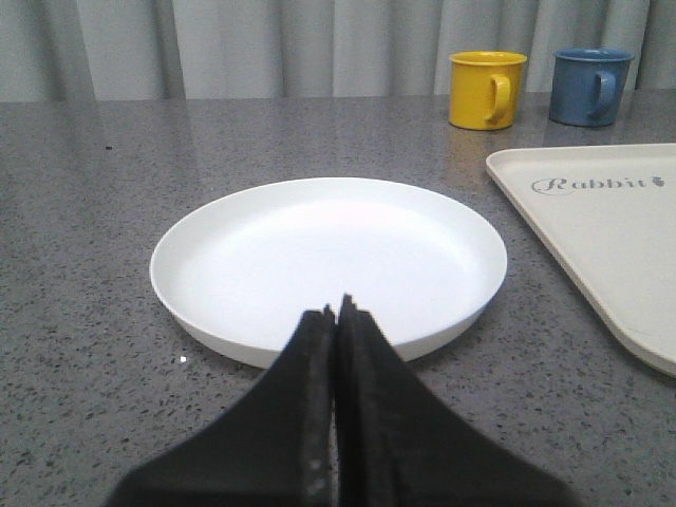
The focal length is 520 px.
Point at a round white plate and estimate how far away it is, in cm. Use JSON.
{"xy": [326, 265], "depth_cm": 29.8}
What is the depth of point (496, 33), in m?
0.692
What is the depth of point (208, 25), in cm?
66.6
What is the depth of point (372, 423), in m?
0.074
